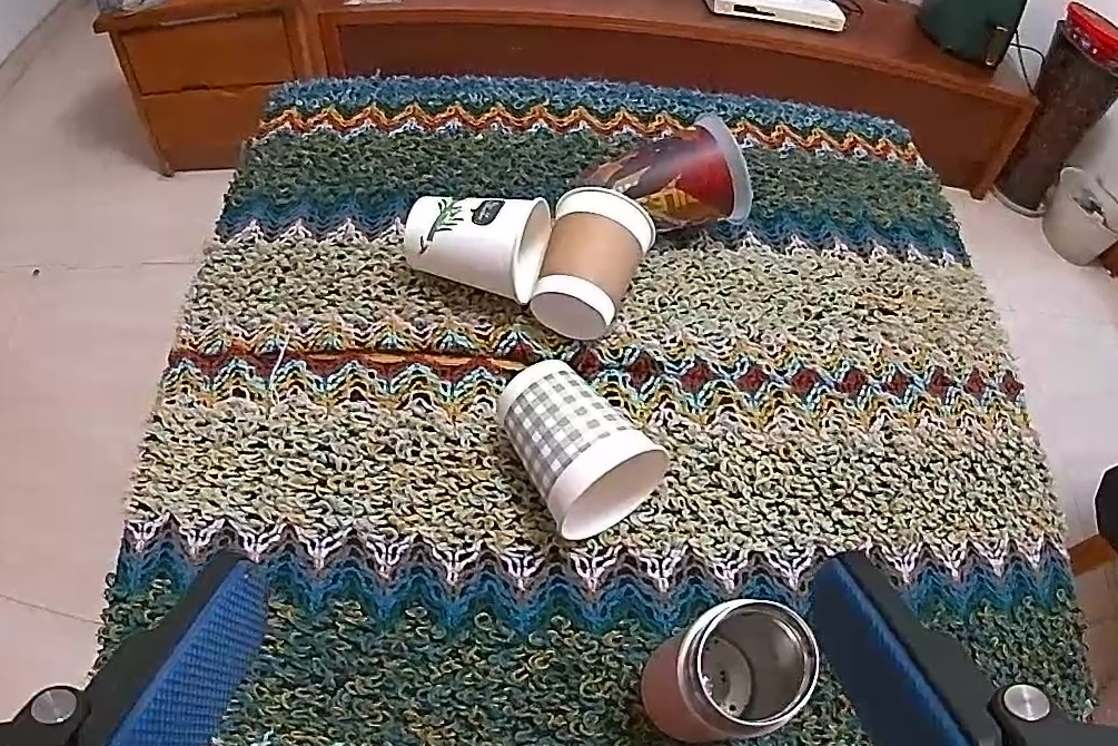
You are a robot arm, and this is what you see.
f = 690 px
Flicking between left and right images of a stereo camera here, which would appear to jump more: the tall dark jar or the steel-lined mug?
Answer:
the steel-lined mug
If the checked paper cup at 581,447 and the tall dark jar swapped places, which way would the checked paper cup at 581,447 have to move across the image, right or left?
Answer:
right
If x were measured rightward from the left edge, which of the steel-lined mug and the image centre would have the higher x, the centre or the object?
Answer:
the object
If the photo is cropped starting at the lower edge, would the steel-lined mug be removed before the brown paper cup at 592,259?
Answer:
yes
Viewing this photo upside down, on which side of the checked paper cup at 581,447 does the tall dark jar appear: left or right?
Answer:
left
Setting something down next to the steel-lined mug but not between the white leaf-print cup at 475,245 and the steel-lined mug, which side of the steel-lined mug should it go, right or left?
Answer:
right
